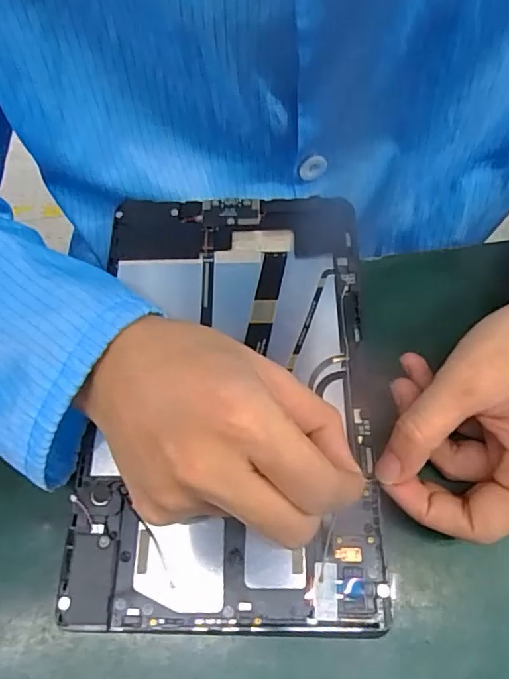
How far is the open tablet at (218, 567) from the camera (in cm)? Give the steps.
Opposite edges: (221, 199), (221, 634)
Physical span ≈ 23.8 cm
Span in pixels = 634 - 199 = 435 px
Focal length ≈ 510 px
Depth = focal length * physical span / span in pixels = 510 * 23.8 / 435 = 27.9 cm
